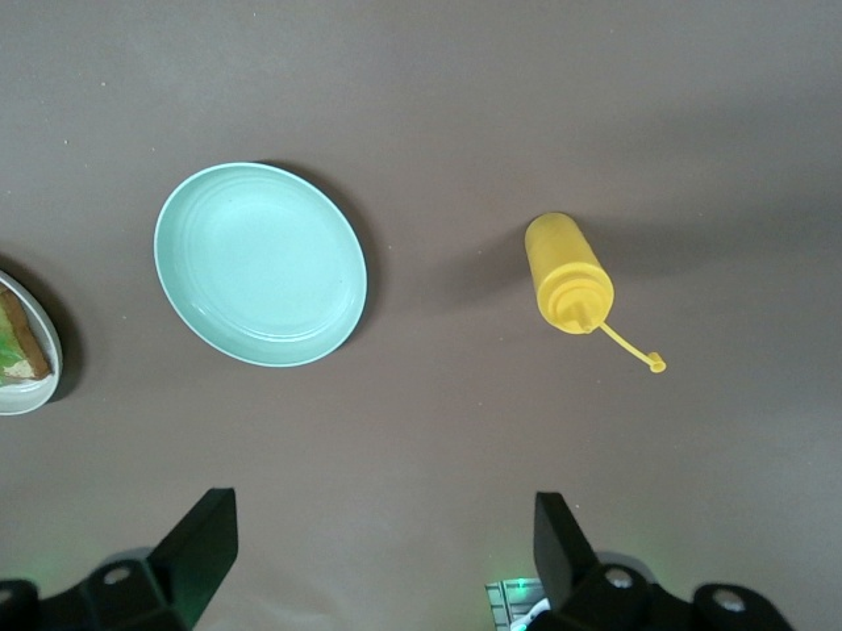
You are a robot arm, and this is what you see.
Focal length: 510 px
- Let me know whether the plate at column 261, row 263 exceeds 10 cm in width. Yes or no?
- yes
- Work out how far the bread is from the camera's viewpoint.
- about 53.6 cm
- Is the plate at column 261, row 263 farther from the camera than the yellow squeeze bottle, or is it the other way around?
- the plate
